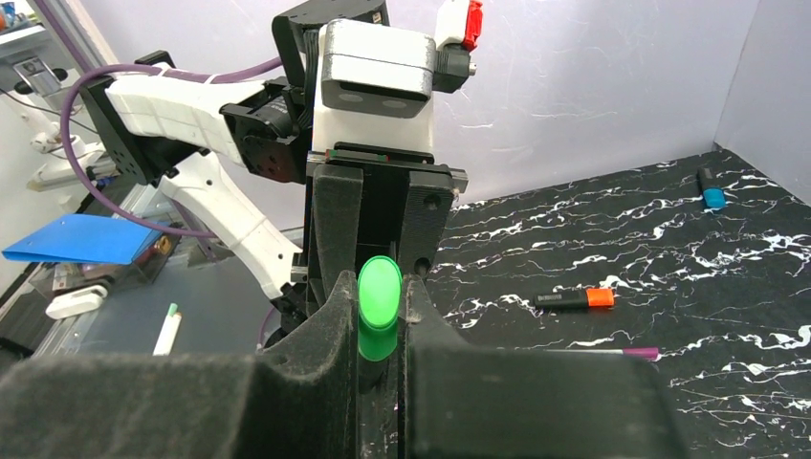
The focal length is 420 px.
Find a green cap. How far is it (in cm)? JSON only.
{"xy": [381, 277], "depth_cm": 12.8}
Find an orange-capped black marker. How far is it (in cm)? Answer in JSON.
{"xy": [586, 298], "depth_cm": 58.4}
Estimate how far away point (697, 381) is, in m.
0.483
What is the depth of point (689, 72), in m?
0.725
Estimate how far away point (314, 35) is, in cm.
21.9
